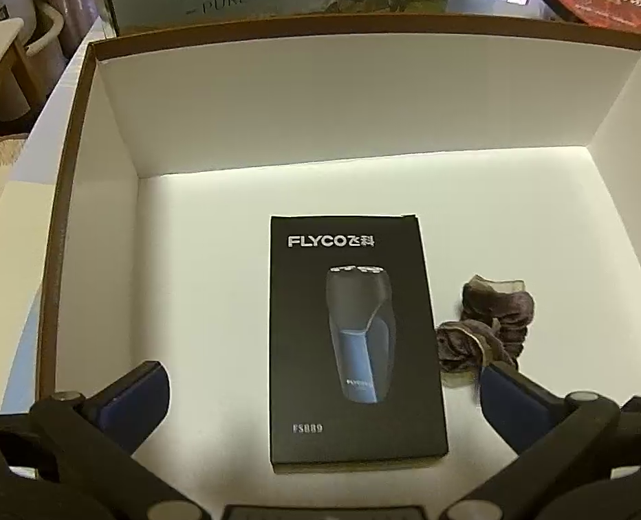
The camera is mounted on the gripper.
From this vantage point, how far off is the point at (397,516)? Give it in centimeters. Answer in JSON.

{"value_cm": 6.1}

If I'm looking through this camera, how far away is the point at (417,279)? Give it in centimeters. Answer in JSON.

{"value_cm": 25.1}

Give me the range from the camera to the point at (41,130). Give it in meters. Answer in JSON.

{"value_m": 0.343}

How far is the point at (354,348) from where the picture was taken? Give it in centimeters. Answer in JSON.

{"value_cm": 23.1}

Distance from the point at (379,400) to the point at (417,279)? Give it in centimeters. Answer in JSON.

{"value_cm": 6.4}

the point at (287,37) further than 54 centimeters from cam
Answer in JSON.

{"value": false}

